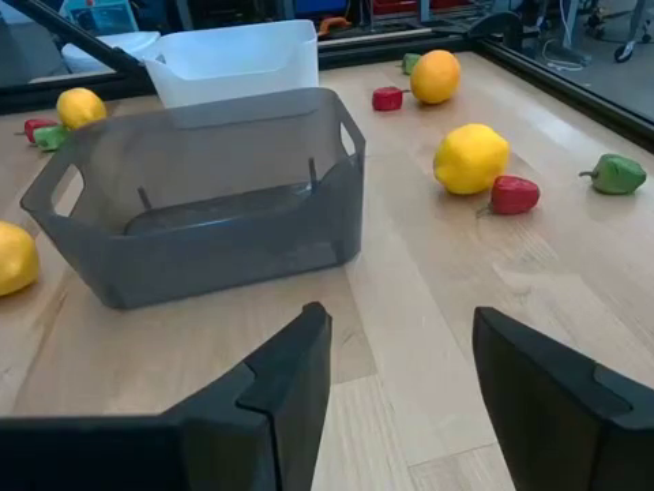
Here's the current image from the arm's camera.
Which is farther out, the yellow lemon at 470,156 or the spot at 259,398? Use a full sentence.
Measured from the camera, the farther of the yellow lemon at 470,156 and the spot at 259,398 is the yellow lemon at 470,156.
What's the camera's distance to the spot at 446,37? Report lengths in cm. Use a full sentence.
Along the camera's viewing axis, the spot at 446,37 is 69.2 centimetres out.
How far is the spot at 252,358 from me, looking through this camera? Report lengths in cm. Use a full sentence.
The spot at 252,358 is at a depth of 7.6 centimetres.
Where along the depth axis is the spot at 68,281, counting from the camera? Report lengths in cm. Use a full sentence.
The distance between the lens and the spot at 68,281 is 32.4 centimetres.
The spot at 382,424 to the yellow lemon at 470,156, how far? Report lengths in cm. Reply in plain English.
Straight-line distance, the spot at 382,424 to the yellow lemon at 470,156: 21.1 centimetres.
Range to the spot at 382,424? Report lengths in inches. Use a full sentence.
The spot at 382,424 is at a depth of 8.1 inches.
